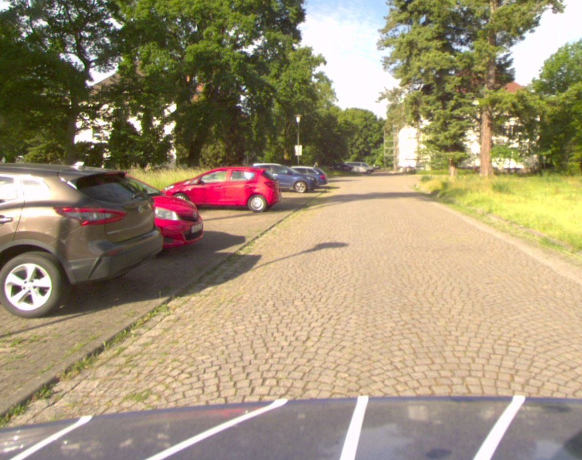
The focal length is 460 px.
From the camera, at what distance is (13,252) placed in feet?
17.0

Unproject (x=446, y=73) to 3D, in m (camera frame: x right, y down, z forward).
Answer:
(12.30, -12.08, 33.41)

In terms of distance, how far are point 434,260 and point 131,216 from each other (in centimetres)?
466

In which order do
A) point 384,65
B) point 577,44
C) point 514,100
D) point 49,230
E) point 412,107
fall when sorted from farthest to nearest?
point 577,44, point 384,65, point 412,107, point 514,100, point 49,230

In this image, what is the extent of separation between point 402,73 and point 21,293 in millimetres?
35595

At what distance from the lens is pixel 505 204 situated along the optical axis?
1613 cm

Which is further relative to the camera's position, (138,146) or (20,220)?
(138,146)

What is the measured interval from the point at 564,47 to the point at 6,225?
6727 centimetres

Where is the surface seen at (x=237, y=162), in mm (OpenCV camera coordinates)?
(-7028, -9862, 67736)

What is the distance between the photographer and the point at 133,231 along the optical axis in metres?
6.00

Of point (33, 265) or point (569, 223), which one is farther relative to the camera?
point (569, 223)

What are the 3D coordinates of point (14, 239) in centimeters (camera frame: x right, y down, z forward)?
(-268, 5, 520)

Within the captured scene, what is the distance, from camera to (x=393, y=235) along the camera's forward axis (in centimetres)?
1042

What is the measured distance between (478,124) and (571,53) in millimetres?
28726

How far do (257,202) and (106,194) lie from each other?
31.0 feet

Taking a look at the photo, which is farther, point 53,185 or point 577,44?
point 577,44

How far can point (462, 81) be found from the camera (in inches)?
1362

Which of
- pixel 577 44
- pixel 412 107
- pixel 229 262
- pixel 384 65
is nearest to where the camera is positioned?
pixel 229 262

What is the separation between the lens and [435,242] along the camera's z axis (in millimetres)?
9372

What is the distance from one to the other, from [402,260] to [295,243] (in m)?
3.05

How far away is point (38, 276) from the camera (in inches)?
206

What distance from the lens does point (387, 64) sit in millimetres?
39307

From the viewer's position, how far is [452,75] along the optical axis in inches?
1331
